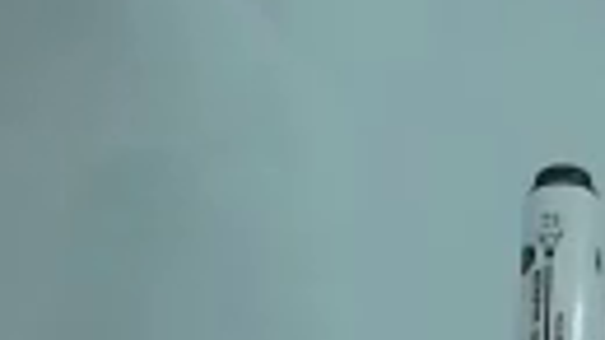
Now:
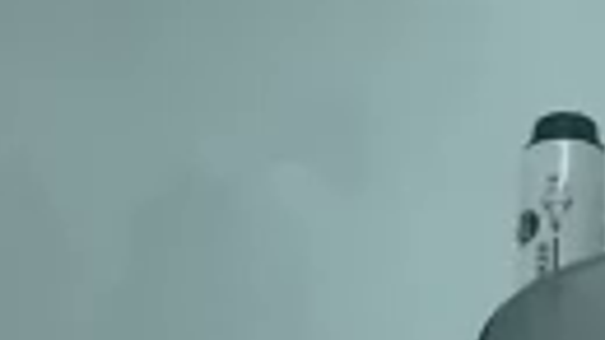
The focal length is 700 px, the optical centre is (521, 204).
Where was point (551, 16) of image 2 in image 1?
[461, 145]
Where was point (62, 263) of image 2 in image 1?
out of view
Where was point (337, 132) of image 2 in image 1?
[284, 254]
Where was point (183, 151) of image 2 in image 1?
[188, 276]
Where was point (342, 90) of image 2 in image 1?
[289, 227]
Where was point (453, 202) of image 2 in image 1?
[363, 292]
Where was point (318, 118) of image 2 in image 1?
[272, 247]
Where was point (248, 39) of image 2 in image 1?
[231, 203]
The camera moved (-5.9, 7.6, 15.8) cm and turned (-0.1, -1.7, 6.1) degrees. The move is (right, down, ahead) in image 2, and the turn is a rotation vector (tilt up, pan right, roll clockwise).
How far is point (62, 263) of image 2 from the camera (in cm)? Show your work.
Same point in image 1: out of view, so can't triangulate
Depth ≈ 17.7 cm
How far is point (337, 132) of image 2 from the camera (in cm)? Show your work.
Same point in image 1: (284, 254)
Lens distortion: too large to triangulate
Depth ≈ 27.7 cm
